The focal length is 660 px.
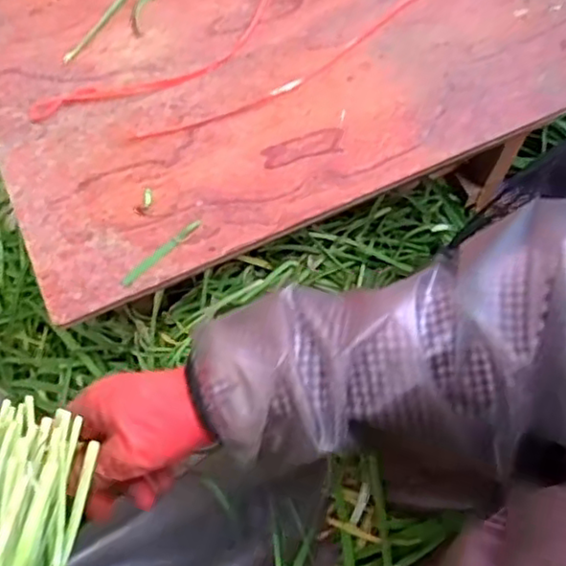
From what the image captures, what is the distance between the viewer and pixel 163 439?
39.9 cm

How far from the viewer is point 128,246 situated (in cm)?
60.3

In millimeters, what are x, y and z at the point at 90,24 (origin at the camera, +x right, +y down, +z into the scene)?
(-208, -280, 702)

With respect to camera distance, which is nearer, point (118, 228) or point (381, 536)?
point (381, 536)

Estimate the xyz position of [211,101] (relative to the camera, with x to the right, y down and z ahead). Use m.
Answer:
(-0.072, -0.182, 0.657)

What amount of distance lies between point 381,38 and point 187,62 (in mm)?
203

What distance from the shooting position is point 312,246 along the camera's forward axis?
72.0 cm

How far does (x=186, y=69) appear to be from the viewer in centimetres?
67.7

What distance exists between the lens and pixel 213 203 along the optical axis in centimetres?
61.7

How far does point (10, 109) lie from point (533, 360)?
53.7cm

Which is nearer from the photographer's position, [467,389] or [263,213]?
[467,389]

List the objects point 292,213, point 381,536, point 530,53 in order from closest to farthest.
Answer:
point 381,536
point 292,213
point 530,53

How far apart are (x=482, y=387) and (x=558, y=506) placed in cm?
8.1

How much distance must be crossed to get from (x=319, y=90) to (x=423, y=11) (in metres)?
0.146

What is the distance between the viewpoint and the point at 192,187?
0.623 m

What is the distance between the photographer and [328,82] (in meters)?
0.669

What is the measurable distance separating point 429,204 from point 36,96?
1.588 ft

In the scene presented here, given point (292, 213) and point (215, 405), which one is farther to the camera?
point (292, 213)

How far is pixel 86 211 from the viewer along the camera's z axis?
61.9 centimetres

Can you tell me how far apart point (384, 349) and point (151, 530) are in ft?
0.716

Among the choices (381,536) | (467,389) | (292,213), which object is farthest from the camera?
(292,213)

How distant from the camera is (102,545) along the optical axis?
44.7 centimetres

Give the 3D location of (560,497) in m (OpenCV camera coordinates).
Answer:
(0.130, 0.100, 0.319)
